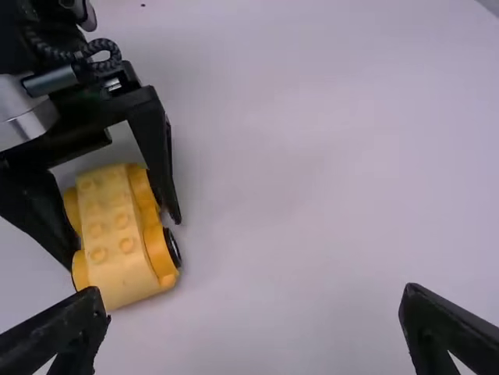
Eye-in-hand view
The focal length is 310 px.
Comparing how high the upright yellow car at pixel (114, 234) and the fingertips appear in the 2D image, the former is higher.
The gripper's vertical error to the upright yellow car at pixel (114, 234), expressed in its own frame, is 0.03 m down.
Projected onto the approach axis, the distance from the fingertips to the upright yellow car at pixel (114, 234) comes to 0.08 m.
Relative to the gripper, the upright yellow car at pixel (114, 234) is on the left.
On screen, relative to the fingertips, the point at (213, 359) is lower.
